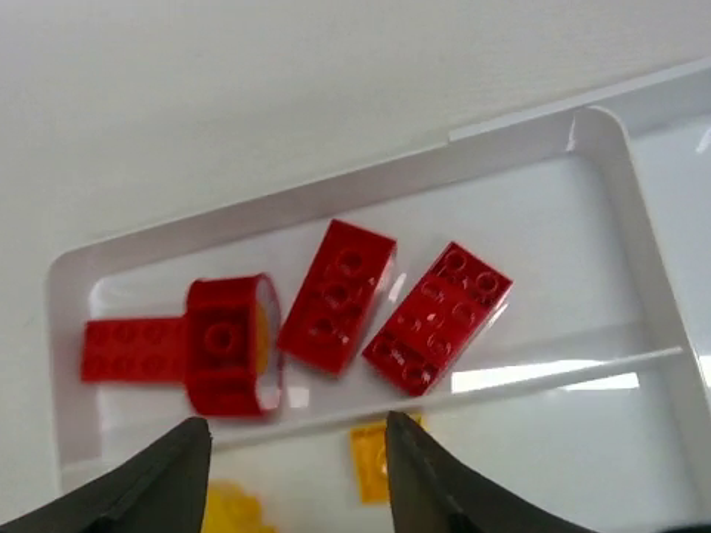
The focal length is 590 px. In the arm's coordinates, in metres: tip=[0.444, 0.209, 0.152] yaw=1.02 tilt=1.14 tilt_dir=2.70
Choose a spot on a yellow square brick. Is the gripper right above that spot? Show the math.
Yellow square brick: pixel (368, 448)
Where the gripper would land: (363, 454)
Gap right in the picture: about 0.003 m
Gap up in the picture: about 0.003 m
Picture right, in the arm's axes = (cos(yaw), sin(yaw)) = (cos(1.02), sin(1.02)) = (0.523, 0.852)
Picture up, in the arm's axes = (-sin(yaw), cos(yaw)) = (-0.852, 0.523)
Move = gap right * picture right + gap up * picture up = 0.003 * (0.523, 0.852) + 0.003 * (-0.852, 0.523) = (-0.001, 0.004) m
Goal = tip + move = (0.444, 0.209) + (-0.001, 0.004) = (0.443, 0.213) m
Length of the move = sqrt((-0.001)^2 + 0.004^2) = 0.004 m
Lined up (within 0.02 m)? 0.004 < 0.02, so yes
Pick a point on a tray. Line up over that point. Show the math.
Tray: pixel (621, 399)
Where the gripper would land: (363, 454)
Gap right in the picture: about 0.105 m
Gap up in the picture: about 0.020 m
Picture right, in the arm's axes = (cos(yaw), sin(yaw)) = (cos(1.02), sin(1.02)) = (0.523, 0.852)
Picture up, in the arm's axes = (-sin(yaw), cos(yaw)) = (-0.852, 0.523)
Move = gap right * picture right + gap up * picture up = 0.105 * (0.523, 0.852) + 0.020 * (-0.852, 0.523) = (0.038, 0.100) m
Goal = tip + move = (0.444, 0.209) + (0.038, 0.100) = (0.482, 0.309) m
Length of the move = sqrt(0.038^2 + 0.100^2) = 0.107 m
Lined up to begin with (within 0.02 m)? 0.107 >= 0.02, so no
